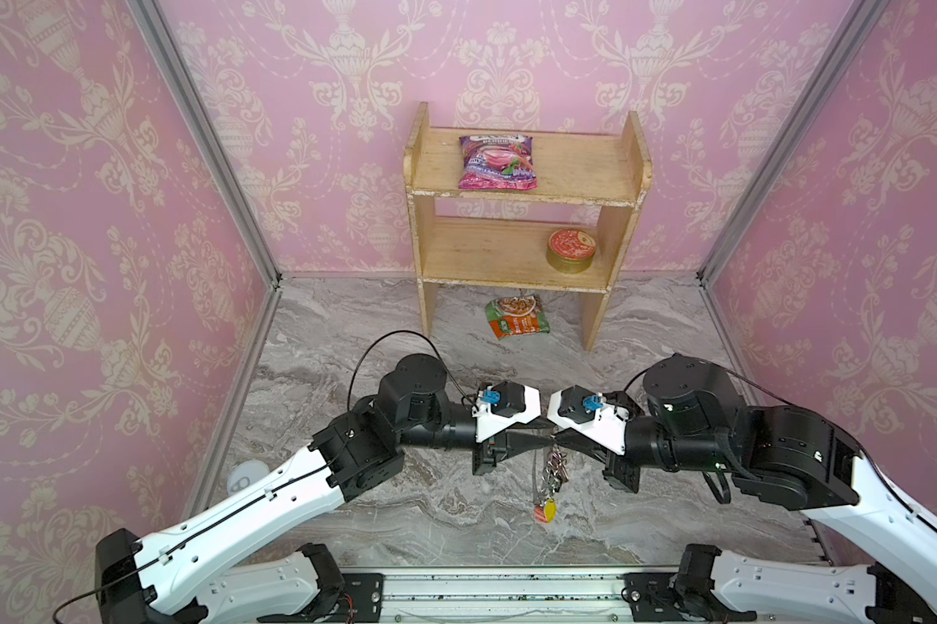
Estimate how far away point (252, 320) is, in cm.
118.8
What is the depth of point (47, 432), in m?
0.61
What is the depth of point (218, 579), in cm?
51.4
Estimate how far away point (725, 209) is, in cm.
111.5
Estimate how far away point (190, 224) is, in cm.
92.8
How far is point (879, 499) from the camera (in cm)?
38.4
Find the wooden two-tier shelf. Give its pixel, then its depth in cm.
(611, 175), 79.6 cm
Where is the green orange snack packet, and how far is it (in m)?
(510, 315), 1.127 m
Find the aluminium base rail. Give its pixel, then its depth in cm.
(537, 620), 73.5 cm
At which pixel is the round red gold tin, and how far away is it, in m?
(570, 251), 0.930 m
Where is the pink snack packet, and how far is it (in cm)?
(489, 162), 76.9 cm
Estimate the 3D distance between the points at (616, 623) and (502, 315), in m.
0.66
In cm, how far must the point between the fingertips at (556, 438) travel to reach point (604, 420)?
12.8
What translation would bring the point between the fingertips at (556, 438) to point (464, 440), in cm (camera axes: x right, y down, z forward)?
-11.9, -1.2, -5.3
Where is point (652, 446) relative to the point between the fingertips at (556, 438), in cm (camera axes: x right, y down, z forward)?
7.8, -2.2, -11.5
